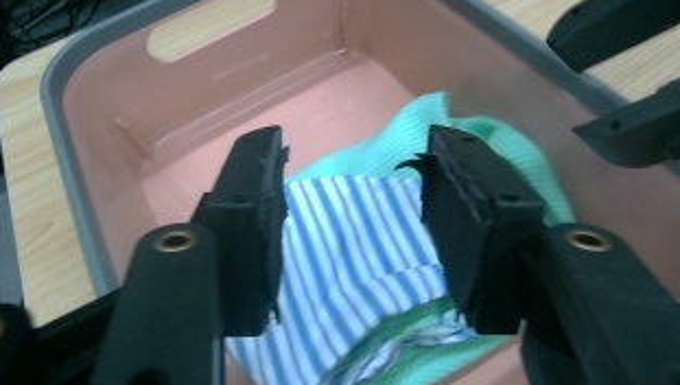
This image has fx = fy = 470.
distance camera the green cloth seen at (514, 145)
Round it. Spell it out.
=> twenty-two centimetres
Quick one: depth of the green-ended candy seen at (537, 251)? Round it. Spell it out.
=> no green-ended candy in view
